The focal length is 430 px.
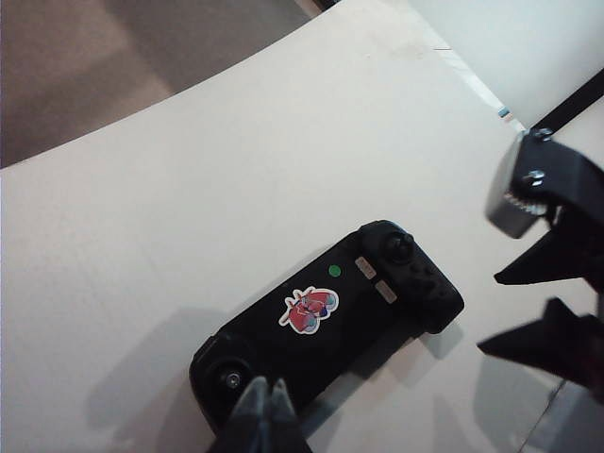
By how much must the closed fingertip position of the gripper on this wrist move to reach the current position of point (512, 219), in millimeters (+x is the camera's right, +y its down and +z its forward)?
(116, -42, 131)

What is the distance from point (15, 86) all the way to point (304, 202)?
1.186m

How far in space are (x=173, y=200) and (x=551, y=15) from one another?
1199 mm

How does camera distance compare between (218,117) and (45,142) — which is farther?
(45,142)

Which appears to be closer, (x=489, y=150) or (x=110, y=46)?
(x=489, y=150)

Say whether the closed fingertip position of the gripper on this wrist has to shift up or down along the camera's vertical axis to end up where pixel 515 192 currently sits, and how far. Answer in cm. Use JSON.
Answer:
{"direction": "up", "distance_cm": 5.6}

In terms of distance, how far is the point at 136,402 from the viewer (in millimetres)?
297

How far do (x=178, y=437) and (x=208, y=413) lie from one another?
1.43 inches

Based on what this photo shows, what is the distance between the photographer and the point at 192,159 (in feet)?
1.266

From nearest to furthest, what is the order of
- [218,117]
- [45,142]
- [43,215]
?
[43,215]
[218,117]
[45,142]

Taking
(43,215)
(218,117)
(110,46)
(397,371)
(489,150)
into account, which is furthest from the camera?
(110,46)

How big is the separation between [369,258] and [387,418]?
129mm

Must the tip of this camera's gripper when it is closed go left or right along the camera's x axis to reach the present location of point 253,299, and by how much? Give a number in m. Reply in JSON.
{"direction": "left", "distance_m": 0.037}

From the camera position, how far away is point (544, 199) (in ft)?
0.722

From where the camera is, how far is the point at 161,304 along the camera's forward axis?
12.91 inches

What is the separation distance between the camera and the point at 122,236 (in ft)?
1.113

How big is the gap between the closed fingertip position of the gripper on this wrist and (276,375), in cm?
21.8

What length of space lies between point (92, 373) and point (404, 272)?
0.803 feet

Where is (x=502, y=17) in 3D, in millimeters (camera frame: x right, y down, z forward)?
(545, -596, 1218)

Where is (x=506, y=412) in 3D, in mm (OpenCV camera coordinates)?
(173, 163, 378)

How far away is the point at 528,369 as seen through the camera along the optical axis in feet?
1.320

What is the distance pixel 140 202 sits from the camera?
1.165 feet

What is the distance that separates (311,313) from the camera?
33.1cm

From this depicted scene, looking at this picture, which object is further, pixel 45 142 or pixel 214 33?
pixel 214 33

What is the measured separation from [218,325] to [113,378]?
0.079 metres

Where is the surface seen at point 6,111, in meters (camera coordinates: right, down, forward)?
(-0.815, -0.312, 1.150)

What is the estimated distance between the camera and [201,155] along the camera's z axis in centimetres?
39.0
